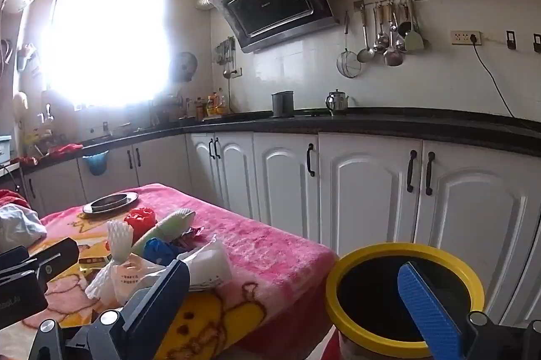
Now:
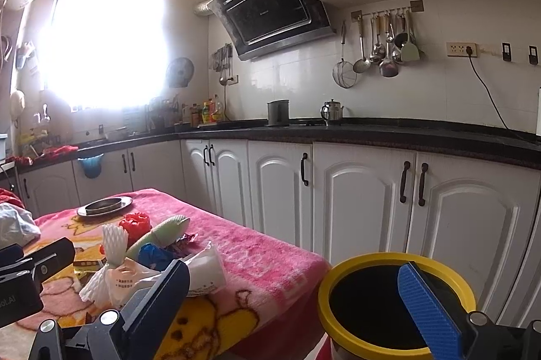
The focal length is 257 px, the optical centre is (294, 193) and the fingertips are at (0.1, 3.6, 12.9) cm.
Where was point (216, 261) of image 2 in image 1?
[221, 255]
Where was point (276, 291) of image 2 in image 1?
[283, 283]
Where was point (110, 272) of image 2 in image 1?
[116, 268]
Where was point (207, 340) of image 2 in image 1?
[213, 334]
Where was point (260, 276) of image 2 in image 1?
[267, 268]
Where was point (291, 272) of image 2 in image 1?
[298, 264]
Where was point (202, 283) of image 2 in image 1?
[208, 276]
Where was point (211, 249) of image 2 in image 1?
[216, 243]
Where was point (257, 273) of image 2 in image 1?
[264, 265]
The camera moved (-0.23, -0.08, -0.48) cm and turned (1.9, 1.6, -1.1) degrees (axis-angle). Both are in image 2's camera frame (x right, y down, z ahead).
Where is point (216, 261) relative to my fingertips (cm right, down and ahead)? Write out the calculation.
In image 1: (221, 255)
Lens distortion: small
Corrected for the turn = (221, 255) rotated by (-1.9, -1.6, 1.1) degrees = (211, 263)
Disparity in x = 211 - 216 = -5 px, too small to triangulate
Estimated depth ≈ 28.4 cm
Right of the camera ≈ -9.2 cm
Down from the camera ≈ 8.0 cm
From the fingertips = (right, down, depth) - fingertips = (-9.2, 8.0, 28.4) - (0.1, 3.6, 12.9) = (-9.3, 4.4, 15.5) cm
Would the fingertips close on that exact spot? no
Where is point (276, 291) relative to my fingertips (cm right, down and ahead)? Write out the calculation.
In image 1: (283, 283)
Lens distortion: small
Corrected for the turn = (283, 283) rotated by (-1.9, -1.6, 1.1) degrees = (274, 293)
Disparity in x = 274 - 276 = -2 px, too small to triangulate
Estimated depth ≈ 33.3 cm
Right of the camera ≈ -2.4 cm
Down from the camera ≈ 13.4 cm
From the fingertips = (right, down, depth) - fingertips = (-2.4, 13.4, 33.3) - (0.1, 3.6, 12.9) = (-2.5, 9.8, 20.4) cm
Would the fingertips close on that exact spot? no
